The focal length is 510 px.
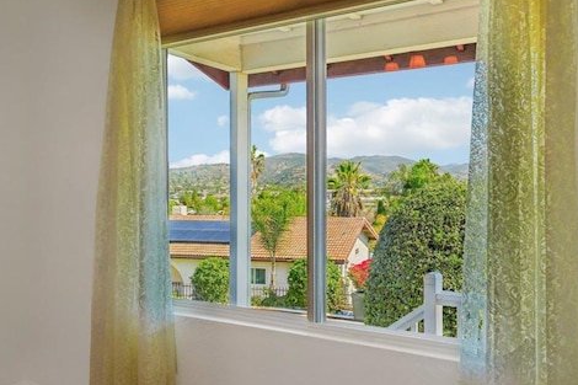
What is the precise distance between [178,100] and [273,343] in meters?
1.34

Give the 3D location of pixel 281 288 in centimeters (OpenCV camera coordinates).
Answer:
(-4, 45, 241)

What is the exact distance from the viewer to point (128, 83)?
8.26 feet

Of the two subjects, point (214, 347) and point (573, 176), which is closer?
point (573, 176)

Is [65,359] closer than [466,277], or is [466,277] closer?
[466,277]

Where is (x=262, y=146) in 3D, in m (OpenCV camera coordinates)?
(-0.12, -0.22, 2.46)

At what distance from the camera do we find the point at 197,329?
2.53 metres

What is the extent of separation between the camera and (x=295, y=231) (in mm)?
2350

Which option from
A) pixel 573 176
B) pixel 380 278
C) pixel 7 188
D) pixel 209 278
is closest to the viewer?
pixel 573 176

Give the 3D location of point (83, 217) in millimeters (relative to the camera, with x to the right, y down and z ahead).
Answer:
(-1180, 142, 3010)

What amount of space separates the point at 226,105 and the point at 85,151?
0.96 metres

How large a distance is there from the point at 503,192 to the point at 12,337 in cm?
301

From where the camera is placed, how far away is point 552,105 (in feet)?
5.08

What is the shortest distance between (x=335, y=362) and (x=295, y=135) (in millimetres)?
1002

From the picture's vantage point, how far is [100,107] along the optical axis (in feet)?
9.60

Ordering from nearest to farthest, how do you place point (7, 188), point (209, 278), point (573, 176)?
point (573, 176), point (209, 278), point (7, 188)

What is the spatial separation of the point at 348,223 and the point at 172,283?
42.2 inches

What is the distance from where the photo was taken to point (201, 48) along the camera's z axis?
2.66m

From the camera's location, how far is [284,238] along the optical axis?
2387 mm

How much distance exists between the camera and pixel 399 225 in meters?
2.08

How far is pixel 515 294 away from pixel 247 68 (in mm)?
1614

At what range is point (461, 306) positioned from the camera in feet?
5.59

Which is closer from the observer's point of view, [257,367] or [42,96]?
[257,367]
